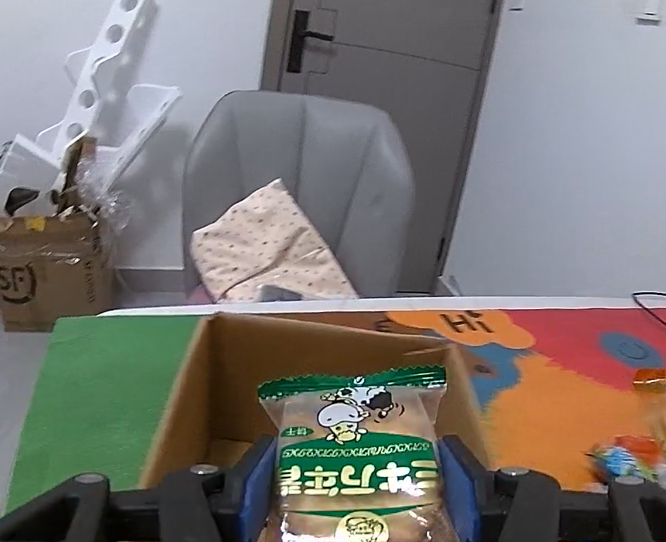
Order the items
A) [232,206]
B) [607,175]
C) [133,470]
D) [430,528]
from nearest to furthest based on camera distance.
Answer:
[430,528], [133,470], [232,206], [607,175]

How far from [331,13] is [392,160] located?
3.342 ft

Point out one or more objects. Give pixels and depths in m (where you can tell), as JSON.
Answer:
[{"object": "open cardboard box", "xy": [186, 394], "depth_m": 0.264}, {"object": "grey chair", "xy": [295, 189], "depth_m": 1.132}, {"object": "green-and-clear snack packet", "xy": [355, 472]}]

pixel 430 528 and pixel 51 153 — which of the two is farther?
pixel 51 153

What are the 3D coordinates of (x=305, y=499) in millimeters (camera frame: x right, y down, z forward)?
(-7, 56, 122)

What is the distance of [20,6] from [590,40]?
6.298 ft

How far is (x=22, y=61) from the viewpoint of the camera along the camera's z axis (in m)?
1.54

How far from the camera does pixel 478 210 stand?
81.78 inches

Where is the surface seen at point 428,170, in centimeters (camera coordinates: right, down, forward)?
(39.6, -42.6, 215.8)

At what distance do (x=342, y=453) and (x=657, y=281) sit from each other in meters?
1.32

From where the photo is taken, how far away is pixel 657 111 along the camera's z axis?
1.16m

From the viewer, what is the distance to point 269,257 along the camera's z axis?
1050 millimetres

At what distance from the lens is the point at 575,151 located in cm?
150.0

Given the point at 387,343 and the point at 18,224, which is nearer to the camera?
the point at 387,343

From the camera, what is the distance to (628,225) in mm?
1279

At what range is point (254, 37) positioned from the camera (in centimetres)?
176.3

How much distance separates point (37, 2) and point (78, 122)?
1.660 feet

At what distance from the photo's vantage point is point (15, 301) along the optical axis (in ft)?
5.21
